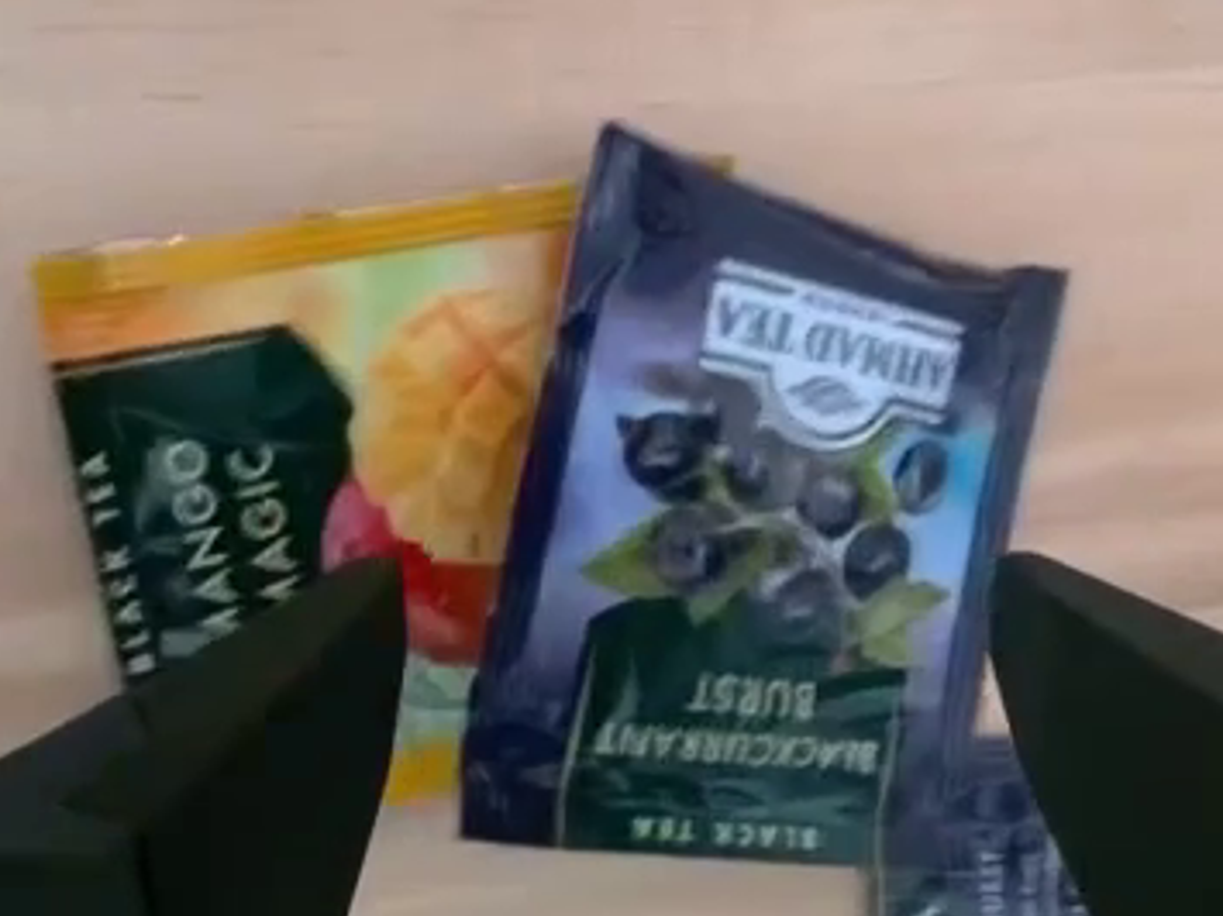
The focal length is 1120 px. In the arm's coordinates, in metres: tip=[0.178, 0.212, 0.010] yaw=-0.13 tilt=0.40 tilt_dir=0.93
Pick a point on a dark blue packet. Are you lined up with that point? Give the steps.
Dark blue packet: at (749, 532)
Where the gripper would land: (667, 586)
Gap right in the picture ≈ 0.009 m
Gap up in the picture ≈ 0.006 m
Picture right, in the arm's axes = (cos(yaw), sin(yaw)) = (cos(-0.13), sin(-0.13)) = (0.992, -0.130)
Picture up, in the arm's axes = (-sin(yaw), cos(yaw)) = (0.130, 0.992)
Move = gap right × picture right + gap up × picture up = 0.009 × (0.992, -0.130) + 0.006 × (0.130, 0.992) = (0.010, 0.005) m
Target = tip + move = (0.178, 0.212) + (0.010, 0.005) = (0.188, 0.217) m
Length of the move = √(0.010² + 0.005²) = 0.011 m
Lined up (within 0.02 m)? 0.011 < 0.02, so yes
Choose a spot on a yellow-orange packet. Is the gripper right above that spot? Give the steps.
Yellow-orange packet: at (235, 511)
Where the gripper would land: (667, 586)
Gap right in the picture ≈ -0.047 m
Gap up in the picture ≈ 0.009 m
Picture right, in the arm's axes = (cos(yaw), sin(yaw)) = (cos(-0.13), sin(-0.13)) = (0.992, -0.130)
Picture up, in the arm's axes = (-sin(yaw), cos(yaw)) = (0.130, 0.992)
Move = gap right × picture right + gap up × picture up = -0.047 × (0.992, -0.130) + 0.009 × (0.130, 0.992) = (-0.045, 0.015) m
Target = tip + move = (0.178, 0.212) + (-0.045, 0.015) = (0.133, 0.227) m
Length of the move = √((-0.045)² + 0.015²) = 0.047 m
Lined up (within 0.02 m)? 0.047 ≥ 0.02, so no
